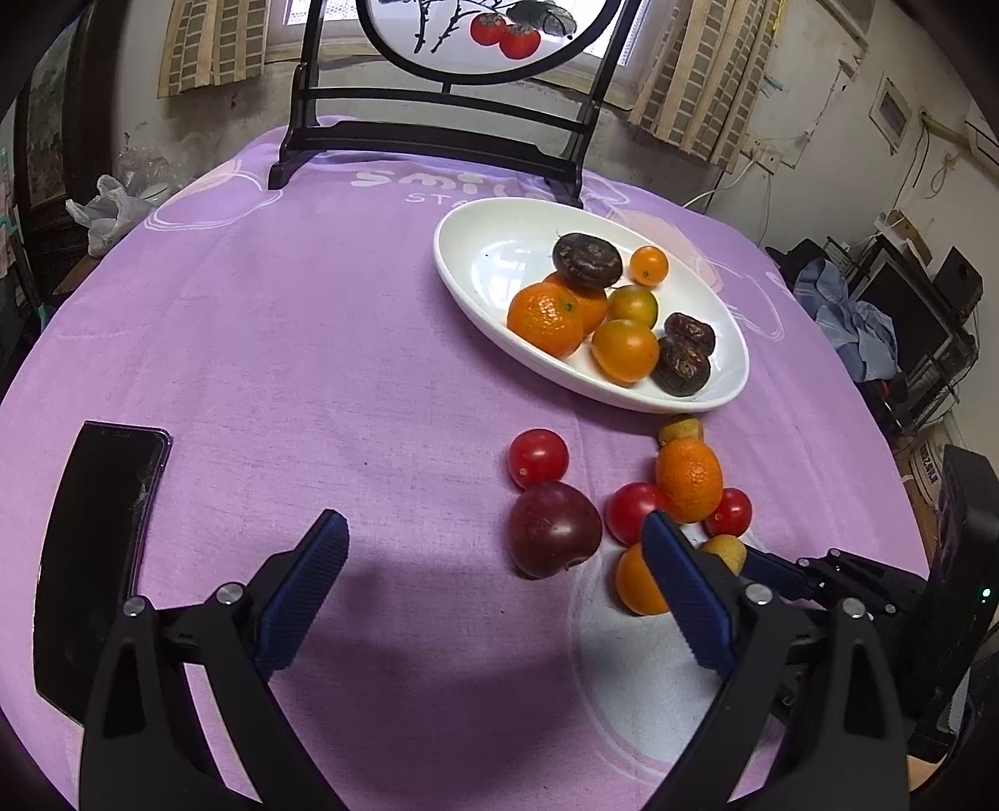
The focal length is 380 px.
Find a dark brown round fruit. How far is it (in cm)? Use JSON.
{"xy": [556, 528], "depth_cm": 13.6}
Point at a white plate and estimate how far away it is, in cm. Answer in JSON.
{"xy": [494, 246], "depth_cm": 29.7}
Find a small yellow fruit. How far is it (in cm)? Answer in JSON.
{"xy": [733, 550], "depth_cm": 15.6}
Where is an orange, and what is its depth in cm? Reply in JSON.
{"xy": [688, 471], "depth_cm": 16.4}
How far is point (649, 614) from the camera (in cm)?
14.0
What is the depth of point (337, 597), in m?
0.129
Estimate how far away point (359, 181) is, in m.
0.339
